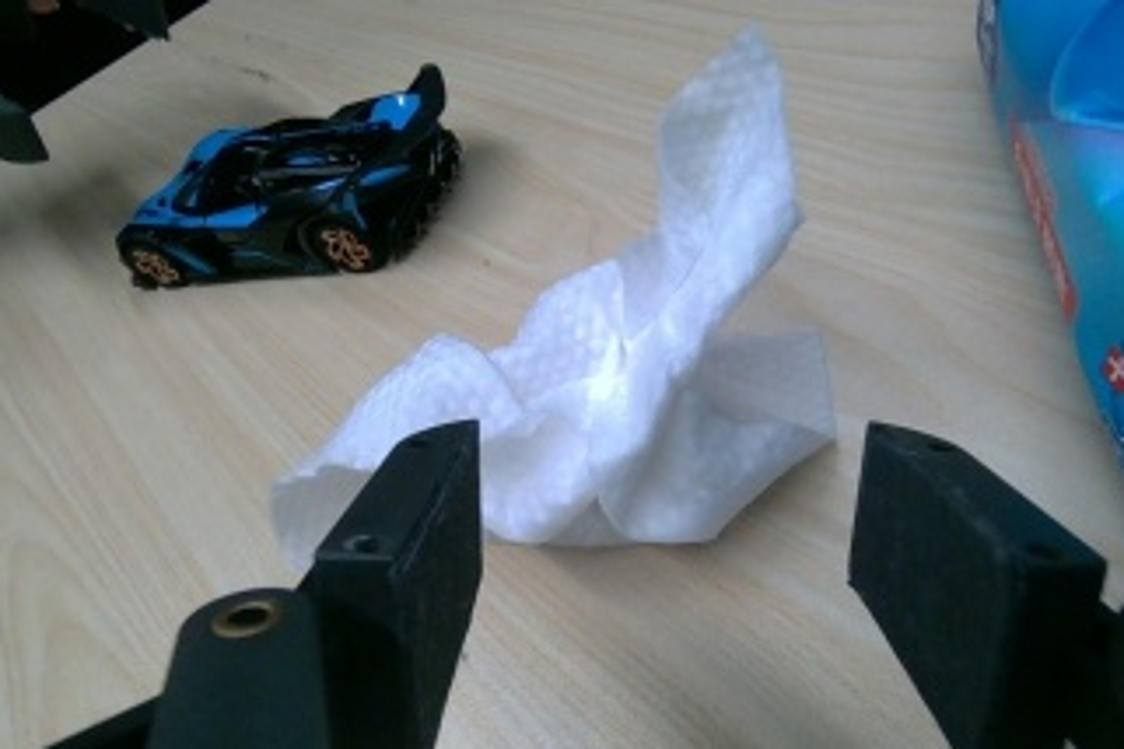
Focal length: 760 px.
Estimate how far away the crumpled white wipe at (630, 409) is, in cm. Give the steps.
True size ≈ 5.7 cm
Endpoints: (533, 309), (735, 518)
Size in pixels = √((735 - 533)² + (518 - 309)²) = 291 px
Distance = focal length · true size / size in pixels = 760 · 5.7 / 291 = 14.9 cm
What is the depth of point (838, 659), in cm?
13.2
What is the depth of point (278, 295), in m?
0.262
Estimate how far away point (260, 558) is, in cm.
18.8
